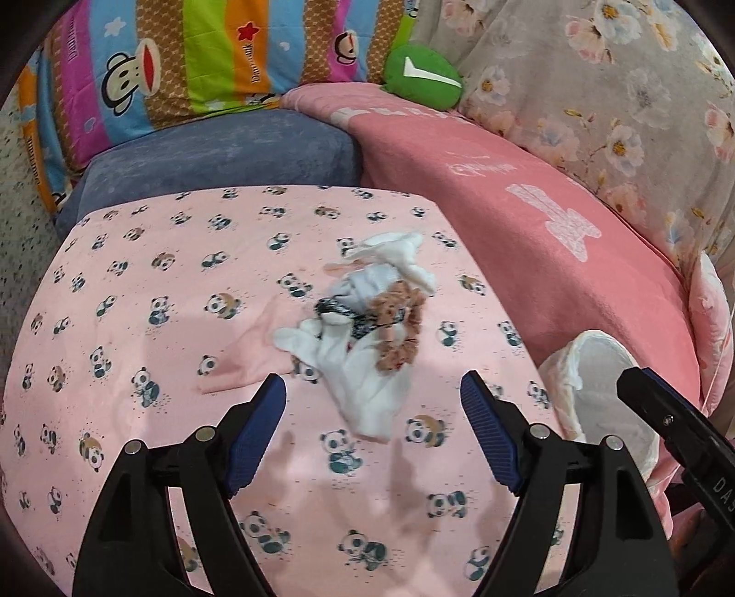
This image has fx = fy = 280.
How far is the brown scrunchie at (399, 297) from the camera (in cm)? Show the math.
True span ≈ 7.5 cm
Edge pixels: (386, 371), (401, 279)
Span in pixels = √((401 - 386)² + (371 - 279)²) = 93 px
Distance from the camera = focal length · true span / span in pixels = 280 · 7.5 / 93 = 22.6 cm
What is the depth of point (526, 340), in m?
0.467
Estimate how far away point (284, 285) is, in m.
0.276
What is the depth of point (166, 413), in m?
0.168
